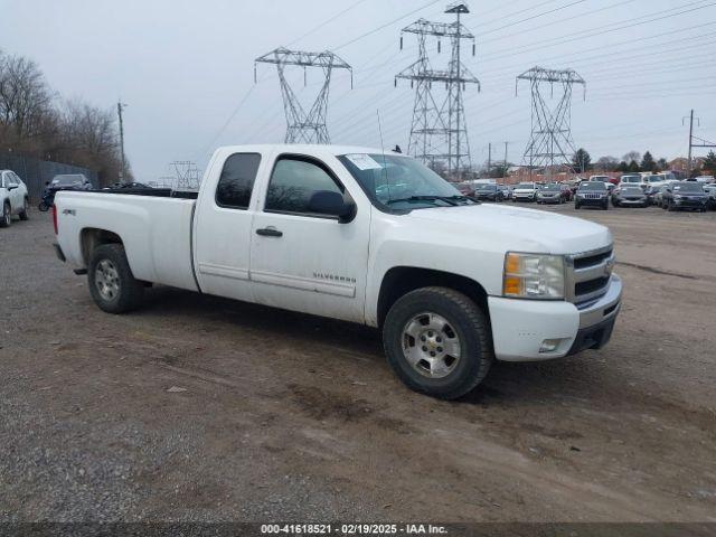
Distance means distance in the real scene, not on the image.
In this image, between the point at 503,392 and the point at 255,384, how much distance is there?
1890 millimetres

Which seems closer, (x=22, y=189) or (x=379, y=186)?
(x=379, y=186)

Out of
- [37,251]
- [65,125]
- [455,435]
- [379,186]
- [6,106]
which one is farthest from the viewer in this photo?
[65,125]

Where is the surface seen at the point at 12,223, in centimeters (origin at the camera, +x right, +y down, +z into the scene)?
(-1098, -144, 2027)

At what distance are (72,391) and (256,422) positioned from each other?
151 cm

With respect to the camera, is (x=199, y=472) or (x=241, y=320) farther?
(x=241, y=320)

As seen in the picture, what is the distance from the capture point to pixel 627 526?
3.07m

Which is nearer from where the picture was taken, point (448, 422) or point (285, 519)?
point (285, 519)

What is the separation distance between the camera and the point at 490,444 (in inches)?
155

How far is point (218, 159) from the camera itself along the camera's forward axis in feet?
19.8

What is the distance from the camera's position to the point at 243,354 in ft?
18.4

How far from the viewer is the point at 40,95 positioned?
56.2 m

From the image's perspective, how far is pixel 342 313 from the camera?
5.11 metres

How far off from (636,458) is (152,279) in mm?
4780

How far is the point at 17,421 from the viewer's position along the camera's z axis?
4121mm

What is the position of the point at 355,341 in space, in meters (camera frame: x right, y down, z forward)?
(-0.03, 0.70, 6.06)

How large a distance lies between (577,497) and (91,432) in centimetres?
289

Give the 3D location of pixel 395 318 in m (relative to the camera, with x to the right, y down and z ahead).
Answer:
(0.28, 0.37, 4.71)

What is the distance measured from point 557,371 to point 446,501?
2.44 meters

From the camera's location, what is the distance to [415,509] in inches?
125

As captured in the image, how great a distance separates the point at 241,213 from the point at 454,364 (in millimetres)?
2375

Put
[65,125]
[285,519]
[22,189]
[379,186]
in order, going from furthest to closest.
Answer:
[65,125], [22,189], [379,186], [285,519]

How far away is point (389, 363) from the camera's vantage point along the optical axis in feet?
15.9
